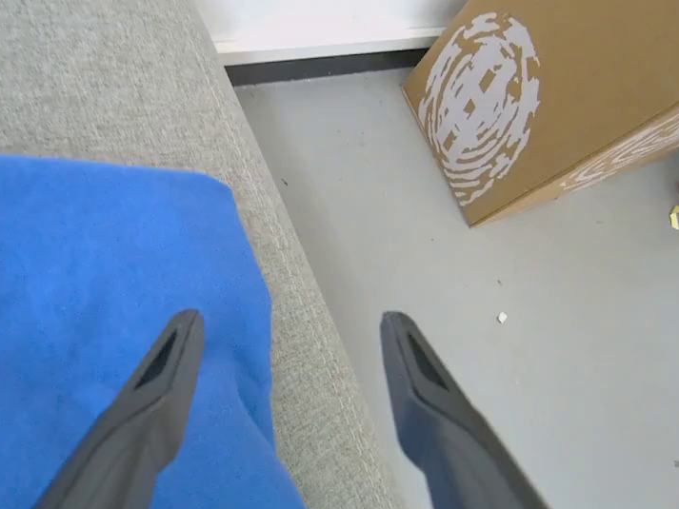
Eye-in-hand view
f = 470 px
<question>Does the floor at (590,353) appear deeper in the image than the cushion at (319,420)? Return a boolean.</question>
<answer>true</answer>
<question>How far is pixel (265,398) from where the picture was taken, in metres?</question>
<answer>About 0.170m from the camera.</answer>
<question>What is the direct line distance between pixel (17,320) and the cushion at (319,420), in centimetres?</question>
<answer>11.3cm or so.</answer>
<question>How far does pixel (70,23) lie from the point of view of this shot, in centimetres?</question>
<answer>The camera is 17.4cm from pixel (70,23).</answer>
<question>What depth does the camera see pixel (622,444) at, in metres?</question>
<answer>Approximately 0.666m.</answer>
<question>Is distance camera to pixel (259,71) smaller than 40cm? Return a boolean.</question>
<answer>false</answer>
